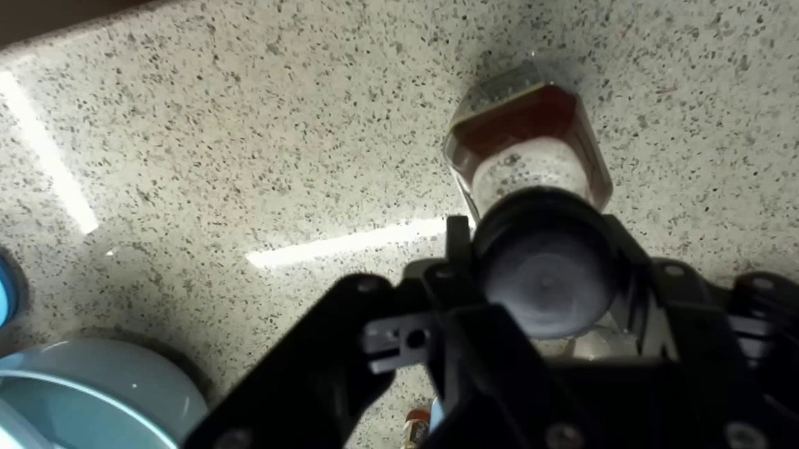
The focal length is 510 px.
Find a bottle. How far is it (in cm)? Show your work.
Position in the image: (520, 141)
Endpoints: (454, 175), (589, 126)
Size in pixels = sqrt((589 - 454)^2 + (175 - 126)^2) = 144 px
Real size ≈ 6.0 cm
Distance from the camera = focal length * real size / size in pixels = 510 * 6.0 / 144 = 21.2 cm
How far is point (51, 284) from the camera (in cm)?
42.3
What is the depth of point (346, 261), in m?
0.393
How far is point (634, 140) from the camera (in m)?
0.336
